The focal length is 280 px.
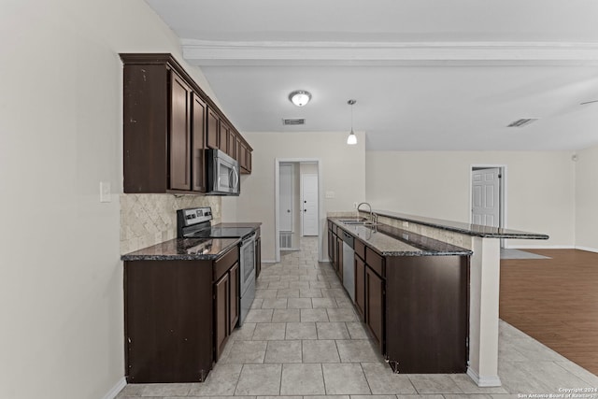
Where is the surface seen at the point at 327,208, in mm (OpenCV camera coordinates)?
(546, 179, 5453)

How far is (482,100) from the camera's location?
171 inches

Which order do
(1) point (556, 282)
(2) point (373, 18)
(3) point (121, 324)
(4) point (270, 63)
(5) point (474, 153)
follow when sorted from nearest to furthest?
(3) point (121, 324) → (2) point (373, 18) → (4) point (270, 63) → (1) point (556, 282) → (5) point (474, 153)

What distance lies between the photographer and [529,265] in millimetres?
4988

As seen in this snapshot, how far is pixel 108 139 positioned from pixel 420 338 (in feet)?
8.06

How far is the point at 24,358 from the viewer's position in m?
1.25

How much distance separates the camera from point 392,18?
254cm

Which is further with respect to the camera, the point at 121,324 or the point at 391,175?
the point at 391,175

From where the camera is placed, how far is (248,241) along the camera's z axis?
10.1 ft

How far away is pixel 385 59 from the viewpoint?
301 centimetres

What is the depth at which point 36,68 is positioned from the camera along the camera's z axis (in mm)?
1304

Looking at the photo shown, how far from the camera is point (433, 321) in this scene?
199cm

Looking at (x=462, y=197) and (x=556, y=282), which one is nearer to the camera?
(x=556, y=282)

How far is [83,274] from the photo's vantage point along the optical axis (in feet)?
5.16

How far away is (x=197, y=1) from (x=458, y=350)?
3.34 metres

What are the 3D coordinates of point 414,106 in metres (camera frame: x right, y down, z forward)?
(1.85, -1.48, 4.56)

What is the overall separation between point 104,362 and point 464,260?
7.96 feet

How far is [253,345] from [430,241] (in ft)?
5.64

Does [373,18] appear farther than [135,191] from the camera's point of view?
Yes

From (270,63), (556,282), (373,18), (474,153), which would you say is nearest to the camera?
(373,18)

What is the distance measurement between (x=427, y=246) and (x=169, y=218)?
2259 mm

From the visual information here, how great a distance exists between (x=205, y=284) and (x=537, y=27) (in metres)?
3.73

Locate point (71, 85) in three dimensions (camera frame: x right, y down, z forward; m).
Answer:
(-1.20, -0.60, 1.50)
